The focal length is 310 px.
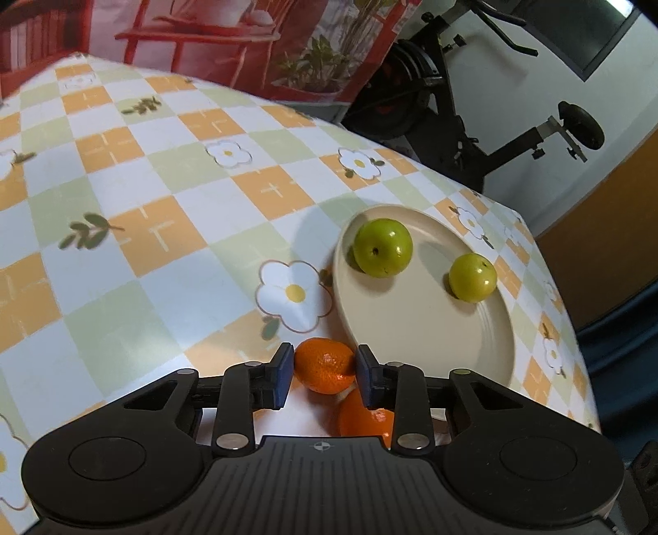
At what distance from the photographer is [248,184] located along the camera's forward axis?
0.808ft

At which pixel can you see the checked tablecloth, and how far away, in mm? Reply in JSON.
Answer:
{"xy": [165, 185], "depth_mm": 209}

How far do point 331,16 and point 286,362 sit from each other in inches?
39.20

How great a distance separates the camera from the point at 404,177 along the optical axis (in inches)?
14.69

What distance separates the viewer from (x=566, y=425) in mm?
52

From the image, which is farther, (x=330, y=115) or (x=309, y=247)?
(x=330, y=115)

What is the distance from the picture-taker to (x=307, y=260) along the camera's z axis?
0.23 metres

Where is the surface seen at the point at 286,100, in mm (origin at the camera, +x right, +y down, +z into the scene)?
(-125, -611, 930)

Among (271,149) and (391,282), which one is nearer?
(391,282)

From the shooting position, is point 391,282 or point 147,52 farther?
point 147,52

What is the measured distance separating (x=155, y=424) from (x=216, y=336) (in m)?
0.11

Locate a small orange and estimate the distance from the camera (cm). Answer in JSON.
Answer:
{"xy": [324, 371], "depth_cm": 14.6}

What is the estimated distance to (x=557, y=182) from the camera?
101.4 cm

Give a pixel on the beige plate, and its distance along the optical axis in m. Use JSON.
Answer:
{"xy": [411, 329], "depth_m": 0.234}

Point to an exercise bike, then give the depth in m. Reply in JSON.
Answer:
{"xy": [442, 140], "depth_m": 1.066}

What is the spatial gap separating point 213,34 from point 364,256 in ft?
2.37

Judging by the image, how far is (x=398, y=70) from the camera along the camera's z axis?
1.02 meters

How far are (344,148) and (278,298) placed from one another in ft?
0.76

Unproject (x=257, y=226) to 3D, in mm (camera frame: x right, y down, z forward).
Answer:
(-49, -39, 228)

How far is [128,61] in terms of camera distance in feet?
1.50

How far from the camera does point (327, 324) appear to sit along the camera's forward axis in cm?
20.9
